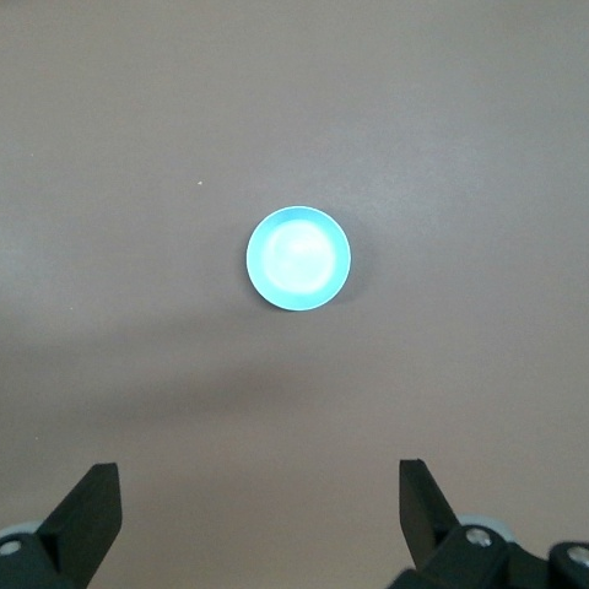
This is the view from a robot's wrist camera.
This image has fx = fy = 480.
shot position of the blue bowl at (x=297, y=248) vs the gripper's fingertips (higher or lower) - Higher.
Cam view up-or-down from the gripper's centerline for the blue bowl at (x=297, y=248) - Up.
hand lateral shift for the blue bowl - 2 cm right.
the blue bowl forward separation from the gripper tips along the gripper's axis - 43 cm.
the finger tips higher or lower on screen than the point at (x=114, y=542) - Higher.
